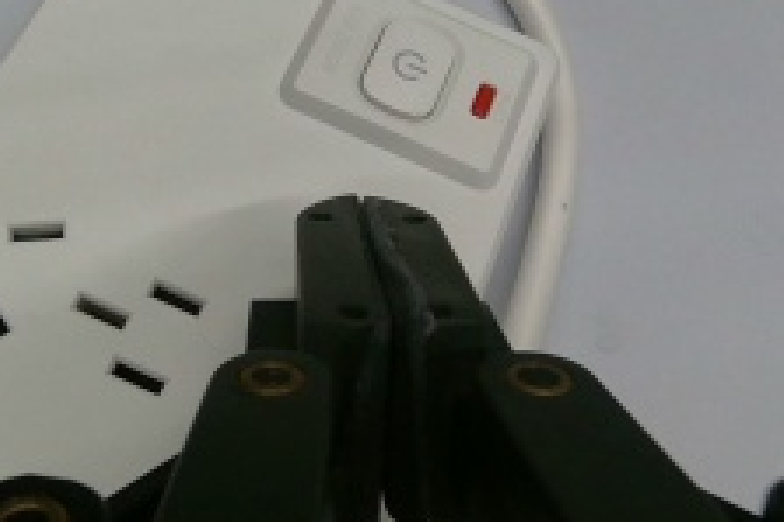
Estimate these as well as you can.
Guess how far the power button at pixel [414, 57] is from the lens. 12.7 cm.
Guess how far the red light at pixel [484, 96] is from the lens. 12.7 cm.
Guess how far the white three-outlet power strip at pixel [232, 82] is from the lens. 12.5 cm.
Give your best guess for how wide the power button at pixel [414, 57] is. 1.2 cm.
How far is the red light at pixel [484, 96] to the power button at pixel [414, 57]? 1.3 cm.
